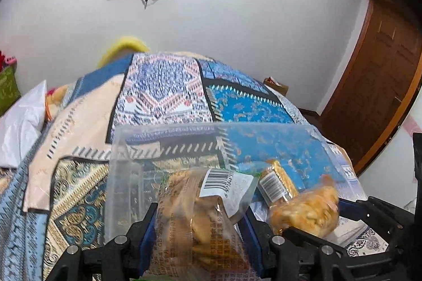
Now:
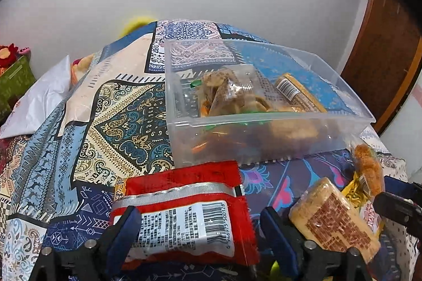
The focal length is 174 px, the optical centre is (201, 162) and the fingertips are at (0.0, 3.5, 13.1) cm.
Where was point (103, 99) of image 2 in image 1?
[60, 182]
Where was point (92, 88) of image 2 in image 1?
[50, 161]
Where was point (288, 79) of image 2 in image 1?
[276, 172]
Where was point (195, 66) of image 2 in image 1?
[164, 137]
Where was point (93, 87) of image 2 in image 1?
[51, 159]
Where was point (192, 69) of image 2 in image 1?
[160, 142]
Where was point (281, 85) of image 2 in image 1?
[266, 181]
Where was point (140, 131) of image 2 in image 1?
[98, 240]
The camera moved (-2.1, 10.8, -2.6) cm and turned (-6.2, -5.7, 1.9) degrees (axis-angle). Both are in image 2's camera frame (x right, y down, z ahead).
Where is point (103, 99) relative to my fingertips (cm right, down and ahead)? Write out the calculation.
Same point in image 1: (60, 182)
Lens distortion: too large to triangulate
Depth ≈ 21.9 cm
Right of the camera ≈ -14.7 cm
Down from the camera ≈ -9.5 cm
From the fingertips = (right, down, depth) - fingertips = (-14.7, -9.5, 21.9) - (0.0, 3.5, 13.1) = (-14.7, -13.0, 8.8) cm
Between the fingers? no
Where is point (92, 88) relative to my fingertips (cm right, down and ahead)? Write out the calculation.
Same point in image 1: (50, 161)
Lens distortion: too large to triangulate
Depth ≈ 23.0 cm
Right of the camera ≈ -18.3 cm
Down from the camera ≈ -12.3 cm
From the fingertips = (right, down, depth) - fingertips = (-18.3, -12.3, 23.0) - (0.0, 3.5, 13.1) = (-18.3, -15.8, 9.9) cm
Between the fingers? no
